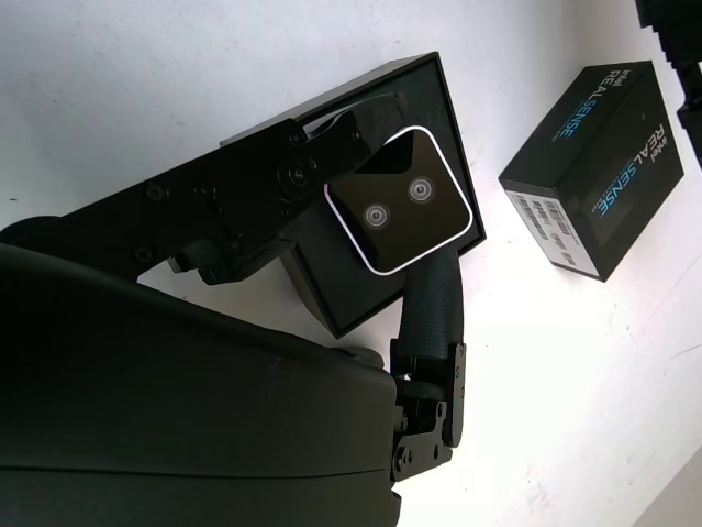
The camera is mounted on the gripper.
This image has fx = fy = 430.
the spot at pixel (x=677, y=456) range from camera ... 49 cm
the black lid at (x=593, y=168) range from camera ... 24 cm
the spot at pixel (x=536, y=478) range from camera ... 37 cm
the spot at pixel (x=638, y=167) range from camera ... 26 cm
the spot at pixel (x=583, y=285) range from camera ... 31 cm
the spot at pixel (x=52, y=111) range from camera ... 15 cm
